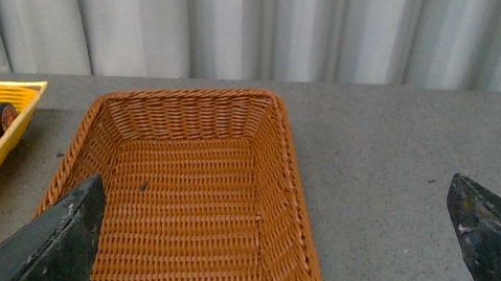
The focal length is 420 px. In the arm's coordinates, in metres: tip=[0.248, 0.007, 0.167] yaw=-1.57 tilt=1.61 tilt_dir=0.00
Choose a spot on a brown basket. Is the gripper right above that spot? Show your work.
Brown basket: at (206, 248)
Going straight down, the gripper lands: below the picture
Offset right in the picture ≈ -0.039 m
Offset up in the picture ≈ 0.207 m
Picture right, in the arm's axes = (cos(yaw), sin(yaw)) = (cos(-1.57), sin(-1.57)) = (0.001, -1.000)
Picture up, in the arm's axes = (-sin(yaw), cos(yaw)) = (1.000, 0.001)
Move = offset right × picture right + offset up × picture up = -0.039 × (0.001, -1.000) + 0.207 × (1.000, 0.001) = (0.207, 0.039) m
Target = tip + move = (0.248, 0.007) + (0.207, 0.039) = (0.455, 0.046) m
Distance to move = √(0.207² + 0.039²) = 0.211 m
Lined up (within 0.02 m)? 0.211 ≥ 0.02, so no
